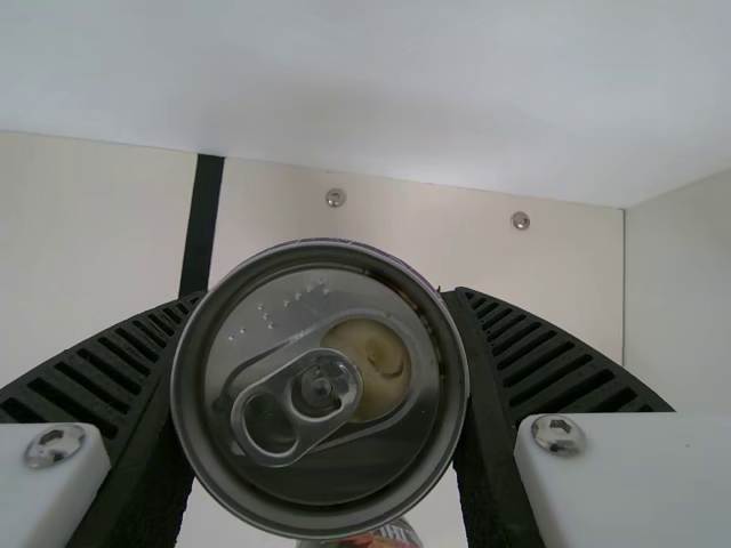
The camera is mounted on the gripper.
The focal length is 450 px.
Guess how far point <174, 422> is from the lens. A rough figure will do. Looks like 80 mm.
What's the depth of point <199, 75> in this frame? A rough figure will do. Looks like 216 mm.
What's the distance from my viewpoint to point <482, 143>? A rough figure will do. The camera is 261 mm from point <482, 143>.
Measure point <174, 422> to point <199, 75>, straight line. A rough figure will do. Approximately 189 mm.
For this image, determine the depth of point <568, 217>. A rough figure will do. It's 339 mm away.
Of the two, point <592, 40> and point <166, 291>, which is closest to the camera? That's point <592, 40>.
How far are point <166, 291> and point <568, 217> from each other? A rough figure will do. Best guess: 294 mm.
